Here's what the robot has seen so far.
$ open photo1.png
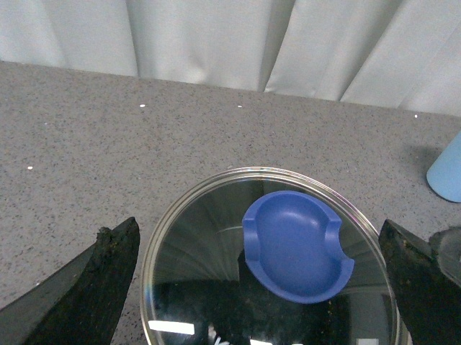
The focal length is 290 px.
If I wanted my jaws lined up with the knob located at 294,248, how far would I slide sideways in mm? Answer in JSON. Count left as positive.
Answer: {"left_mm": -23}
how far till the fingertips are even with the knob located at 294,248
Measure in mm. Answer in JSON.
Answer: {"value_mm": 31}
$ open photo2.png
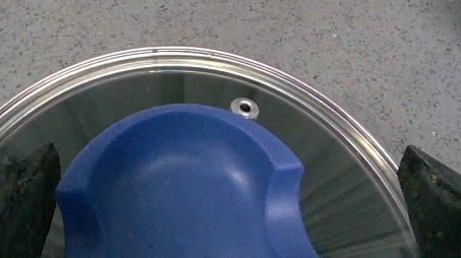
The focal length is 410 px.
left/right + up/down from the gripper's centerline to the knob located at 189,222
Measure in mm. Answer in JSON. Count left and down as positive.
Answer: {"left_mm": 10, "down_mm": 1}
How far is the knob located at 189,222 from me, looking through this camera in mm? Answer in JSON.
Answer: {"value_mm": 86}
